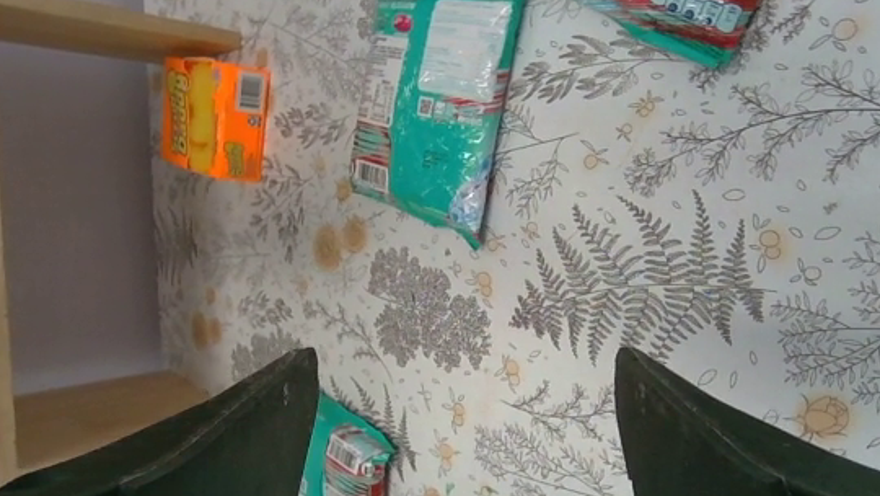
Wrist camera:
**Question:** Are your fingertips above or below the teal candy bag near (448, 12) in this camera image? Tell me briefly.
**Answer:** The fingertips appear below the teal candy bag near (448, 12) in the camera image.

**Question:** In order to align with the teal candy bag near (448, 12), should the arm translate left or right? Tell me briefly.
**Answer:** Pretty sure it's left.

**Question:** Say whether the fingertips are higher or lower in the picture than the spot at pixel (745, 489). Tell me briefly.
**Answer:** The fingertips are higher in the picture.

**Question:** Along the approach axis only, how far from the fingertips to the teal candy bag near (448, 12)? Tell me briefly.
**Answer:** 301 millimeters from the fingertips.

